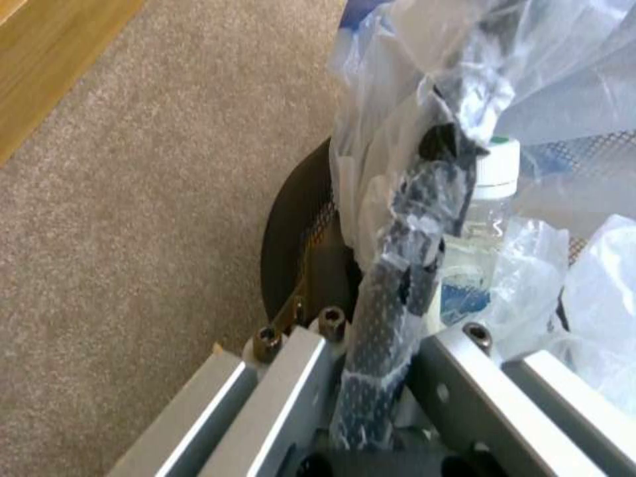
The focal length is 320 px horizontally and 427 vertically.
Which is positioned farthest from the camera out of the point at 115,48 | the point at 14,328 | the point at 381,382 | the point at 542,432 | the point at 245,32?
the point at 245,32

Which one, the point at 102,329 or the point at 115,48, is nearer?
the point at 102,329

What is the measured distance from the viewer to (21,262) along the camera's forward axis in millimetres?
287

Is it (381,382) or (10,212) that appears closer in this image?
(381,382)

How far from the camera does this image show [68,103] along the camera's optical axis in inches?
12.86

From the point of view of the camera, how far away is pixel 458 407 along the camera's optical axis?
0.087 meters

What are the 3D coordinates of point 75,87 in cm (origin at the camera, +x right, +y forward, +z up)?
(-25.4, 33.2, 12.1)

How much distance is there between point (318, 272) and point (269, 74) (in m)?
0.346

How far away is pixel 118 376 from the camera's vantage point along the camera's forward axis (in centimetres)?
29.2

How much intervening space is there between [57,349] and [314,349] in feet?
0.985

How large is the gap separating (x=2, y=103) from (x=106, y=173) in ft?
0.275

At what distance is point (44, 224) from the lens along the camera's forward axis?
29.8 cm

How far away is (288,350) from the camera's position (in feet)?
0.308

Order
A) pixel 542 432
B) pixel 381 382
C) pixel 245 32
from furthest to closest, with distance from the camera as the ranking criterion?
pixel 245 32 > pixel 381 382 > pixel 542 432

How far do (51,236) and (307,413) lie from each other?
327 millimetres

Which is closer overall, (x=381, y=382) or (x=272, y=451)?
(x=272, y=451)

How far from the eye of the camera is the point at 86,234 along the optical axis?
0.308 meters

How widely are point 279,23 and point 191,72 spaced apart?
0.144 m

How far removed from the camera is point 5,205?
291 millimetres

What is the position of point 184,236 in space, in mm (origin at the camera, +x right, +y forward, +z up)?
(-140, 337, 4)

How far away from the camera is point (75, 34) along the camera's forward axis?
308 mm

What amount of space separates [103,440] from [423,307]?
0.308 m

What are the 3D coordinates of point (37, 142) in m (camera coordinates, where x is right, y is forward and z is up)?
(-0.274, 0.310, 0.072)
